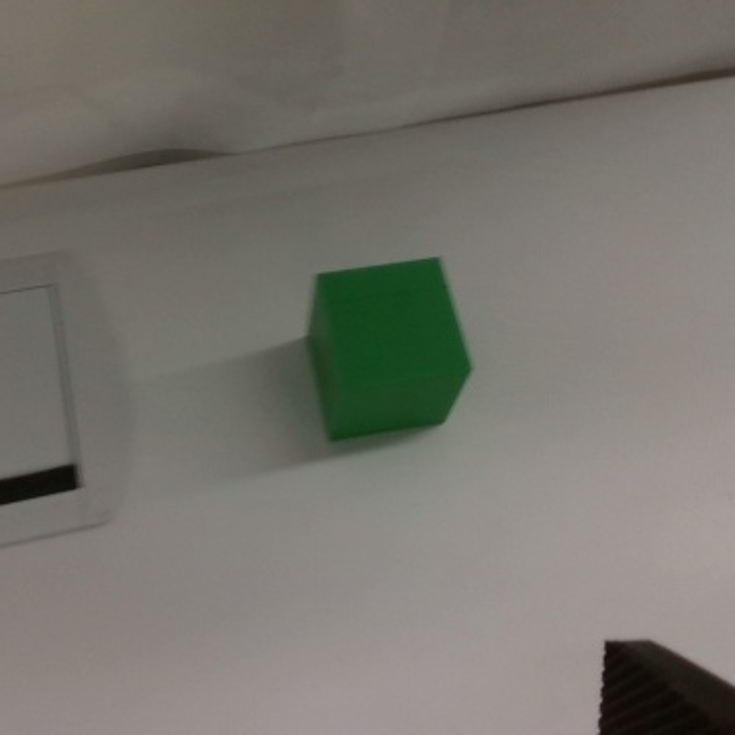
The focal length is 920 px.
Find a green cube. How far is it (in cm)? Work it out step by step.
Location: (393, 366)
Edge pixels: (375, 267), (401, 428)
Apparent span = √((401 - 375)² + (428 - 267)²) = 163 px
Physical span ≈ 6.5 cm
Depth = focal length × physical span / apparent span = 920 × 6.5 / 163 = 36.7 cm
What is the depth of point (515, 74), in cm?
42.2
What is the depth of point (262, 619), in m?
0.346
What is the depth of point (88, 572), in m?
0.352
